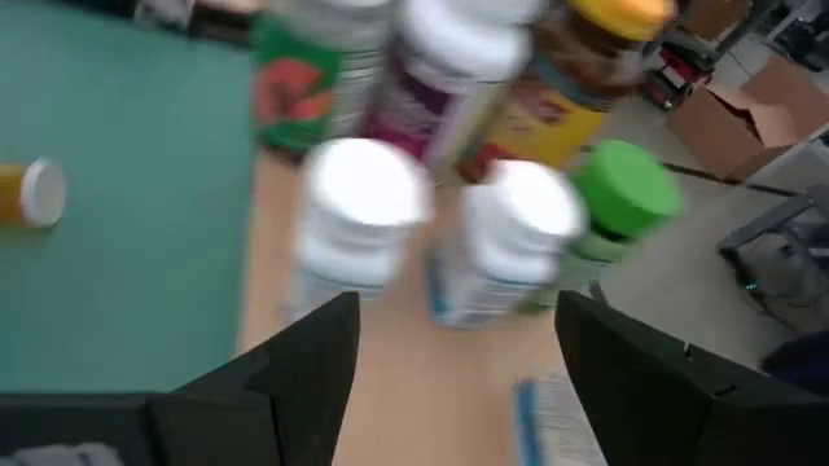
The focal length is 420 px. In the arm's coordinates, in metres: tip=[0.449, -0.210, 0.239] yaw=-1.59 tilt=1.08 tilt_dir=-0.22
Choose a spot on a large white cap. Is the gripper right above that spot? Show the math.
Large white cap: pixel (367, 181)
Where the gripper would land: (361, 410)
Gap right in the image ≈ -0.025 m
Gap up in the image ≈ 0.050 m
Image right, in the arm's axes = (cos(yaw), sin(yaw)) = (cos(-1.59), sin(-1.59)) = (-0.019, -1.000)
Image up, in the arm's axes = (-sin(yaw), cos(yaw)) = (1.000, -0.019)
Move = gap right * image right + gap up * image up = -0.025 * (-0.019, -1.000) + 0.050 * (1.000, -0.019) = (0.050, 0.024) m
Target = tip + move = (0.449, -0.210) + (0.050, 0.024) = (0.499, -0.186) m
Length of the move = sqrt(0.050^2 + 0.024^2) = 0.055 m
Lined up (within 0.02 m)? 0.055 >= 0.02, so no
